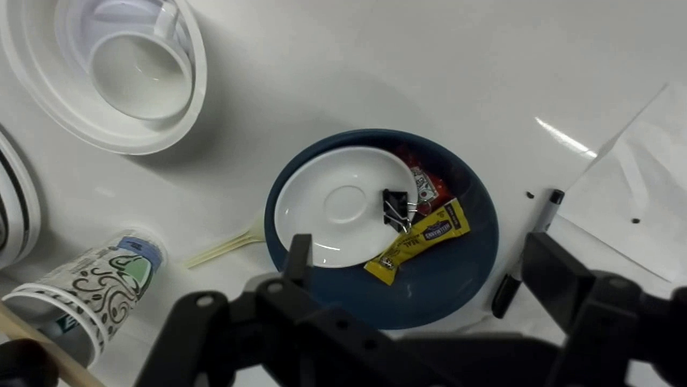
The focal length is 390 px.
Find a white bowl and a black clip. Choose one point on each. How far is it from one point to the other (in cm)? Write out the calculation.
White bowl: at (134, 141), depth ≈ 30.6 cm
Black clip: at (395, 209), depth ≈ 32.5 cm
Gap across the image ≈ 21.2 cm
Depth gap = 32.5 - 30.6 = 1.9 cm
Distance = √(gap across the image² + depth gap²) = √(21.2² + 1.9²) = 21.3 cm
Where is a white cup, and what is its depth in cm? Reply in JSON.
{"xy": [141, 74], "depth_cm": 28.0}
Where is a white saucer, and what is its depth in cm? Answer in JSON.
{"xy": [333, 214], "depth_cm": 33.3}
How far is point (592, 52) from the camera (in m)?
0.274
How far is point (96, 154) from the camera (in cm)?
37.7
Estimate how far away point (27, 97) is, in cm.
36.0
